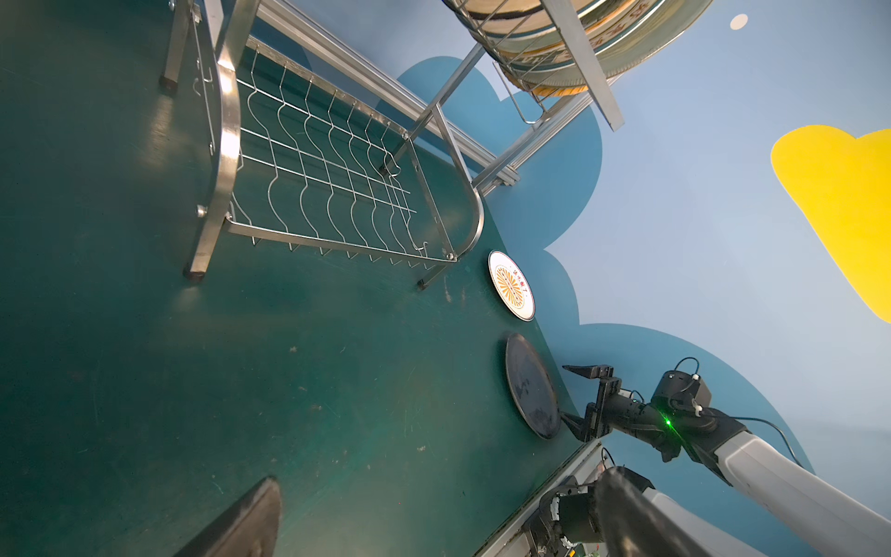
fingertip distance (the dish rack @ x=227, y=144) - 0.228 m
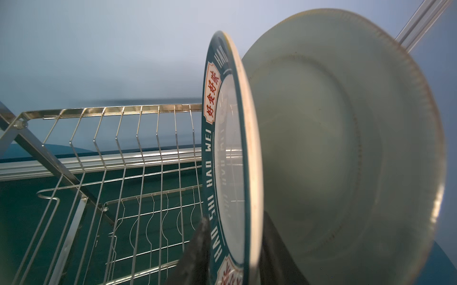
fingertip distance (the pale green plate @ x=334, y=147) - 0.077 m
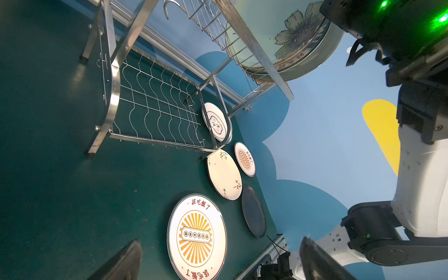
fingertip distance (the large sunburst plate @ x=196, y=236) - 0.335 m
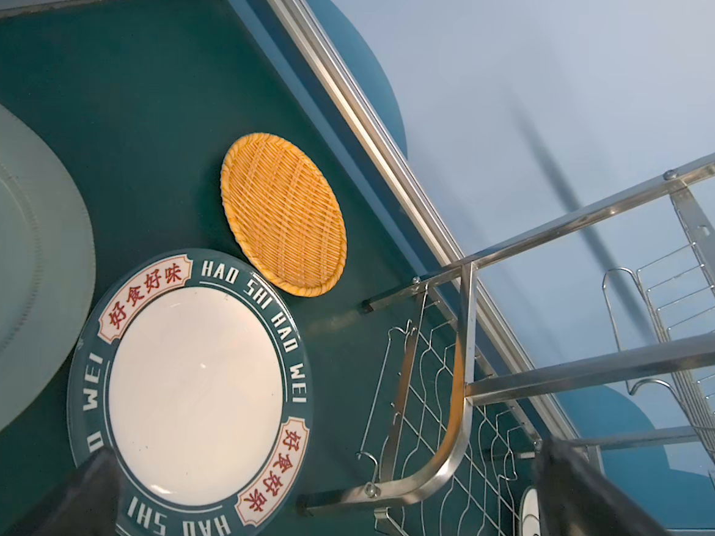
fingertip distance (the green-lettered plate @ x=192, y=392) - 0.233 m
